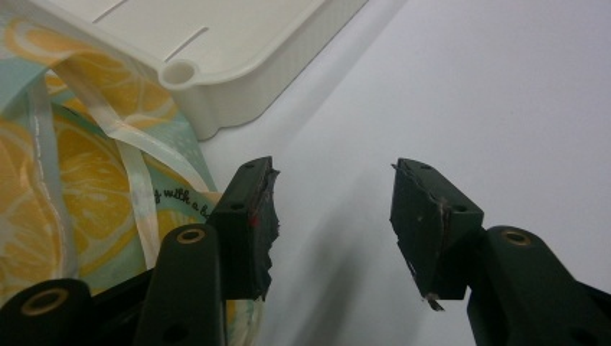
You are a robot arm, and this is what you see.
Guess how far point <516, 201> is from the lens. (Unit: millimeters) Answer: 141mm
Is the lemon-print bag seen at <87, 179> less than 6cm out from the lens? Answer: No
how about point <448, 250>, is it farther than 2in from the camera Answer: Yes
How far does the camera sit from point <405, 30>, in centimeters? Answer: 19.6cm
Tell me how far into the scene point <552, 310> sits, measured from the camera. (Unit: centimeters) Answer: 5.0cm
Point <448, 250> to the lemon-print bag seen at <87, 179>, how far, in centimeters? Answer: 10.0cm
